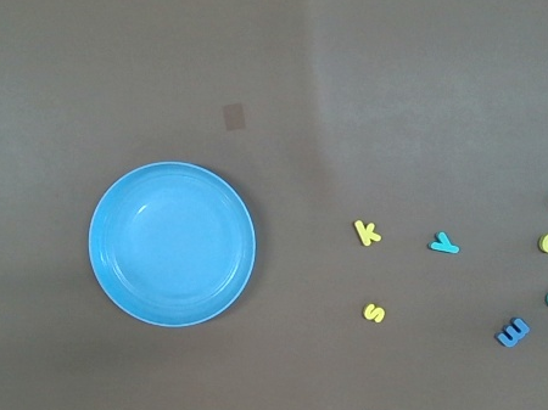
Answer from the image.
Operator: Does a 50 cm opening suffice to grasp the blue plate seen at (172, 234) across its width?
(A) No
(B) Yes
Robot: B
